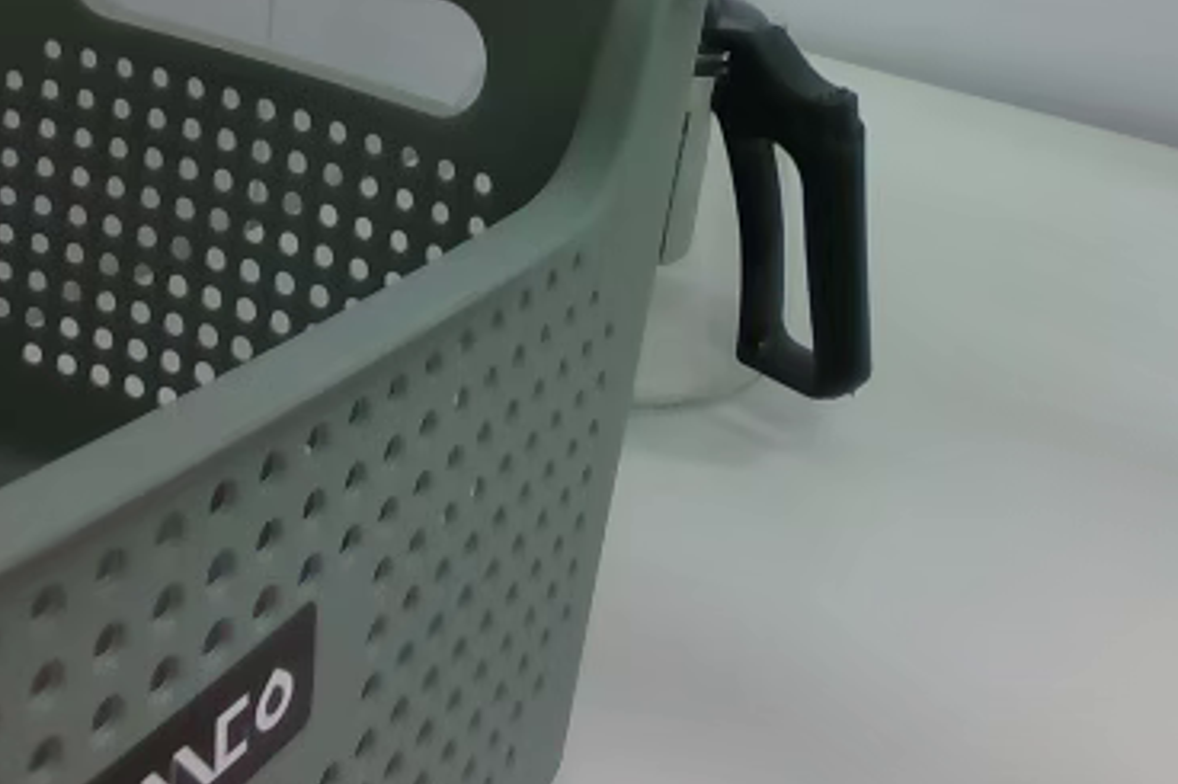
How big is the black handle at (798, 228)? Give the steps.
True span: about 11.0 cm
Endpoints: (777, 27), (817, 399)
Span in the image = sqrt((817 - 777)^2 + (399 - 27)^2) = 374 px
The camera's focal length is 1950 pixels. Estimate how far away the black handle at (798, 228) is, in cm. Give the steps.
Depth = focal length * true span / span in the image = 1950 * 11.0 / 374 = 57.4 cm
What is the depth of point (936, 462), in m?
0.589
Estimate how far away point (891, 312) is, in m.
0.693
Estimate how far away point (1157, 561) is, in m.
0.551
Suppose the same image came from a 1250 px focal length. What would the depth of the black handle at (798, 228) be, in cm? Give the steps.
Depth = focal length * true span / span in the image = 1250 * 11.0 / 374 = 36.8 cm
